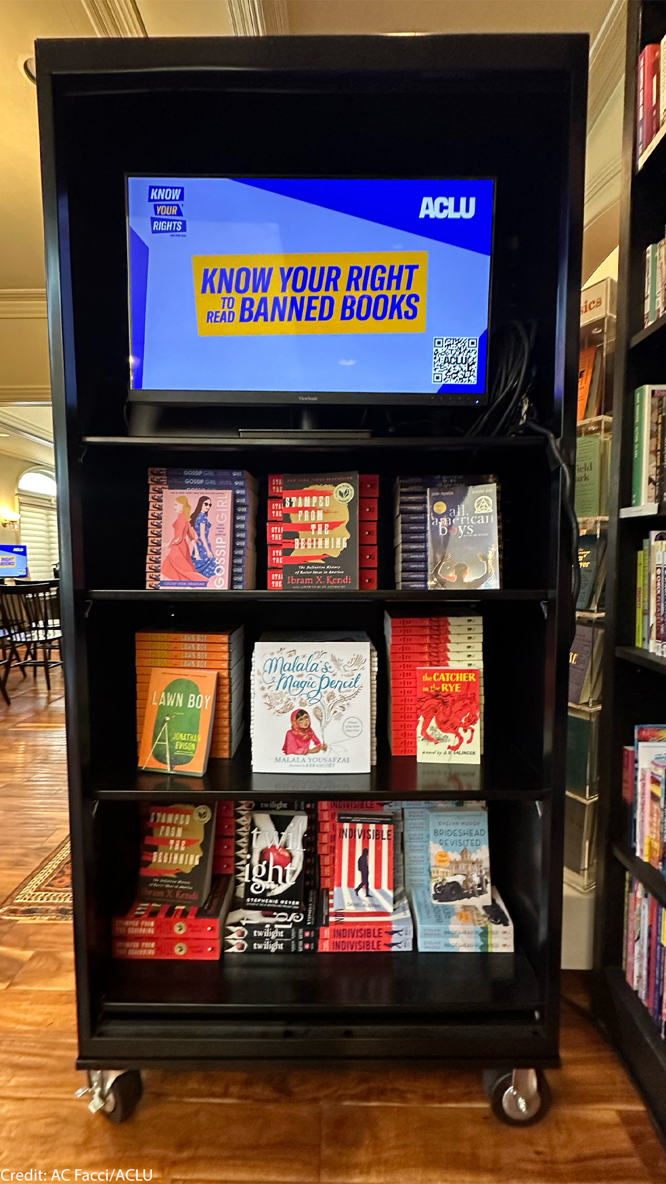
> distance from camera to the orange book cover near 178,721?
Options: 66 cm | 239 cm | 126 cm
126 cm
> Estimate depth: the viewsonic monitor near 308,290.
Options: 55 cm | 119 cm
119 cm
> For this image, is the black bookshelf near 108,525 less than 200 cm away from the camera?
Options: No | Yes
Yes
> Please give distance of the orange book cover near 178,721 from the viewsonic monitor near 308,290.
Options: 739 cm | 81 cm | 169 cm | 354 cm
81 cm
